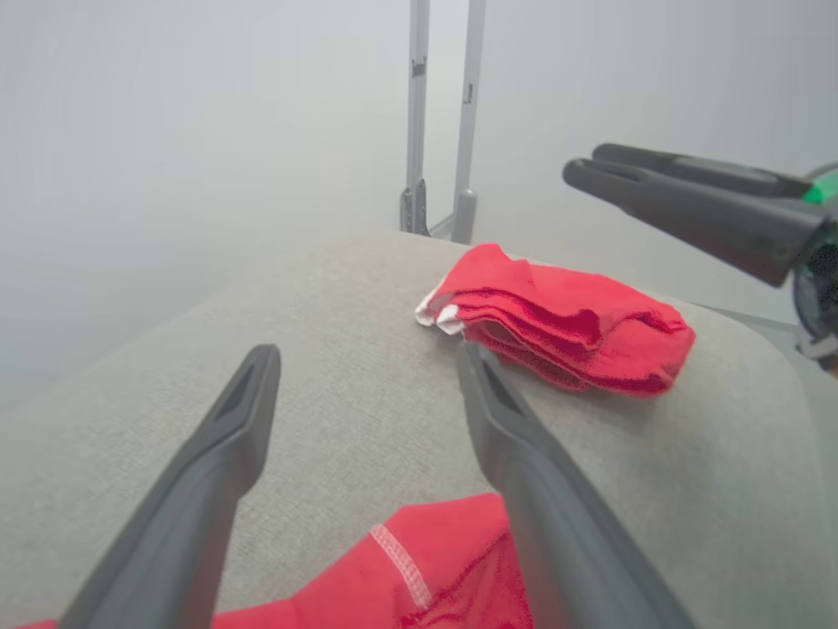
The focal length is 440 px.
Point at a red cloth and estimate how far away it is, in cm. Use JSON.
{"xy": [563, 320], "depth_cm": 26.9}
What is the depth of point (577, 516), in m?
0.063
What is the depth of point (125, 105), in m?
0.534
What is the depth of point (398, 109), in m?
0.923
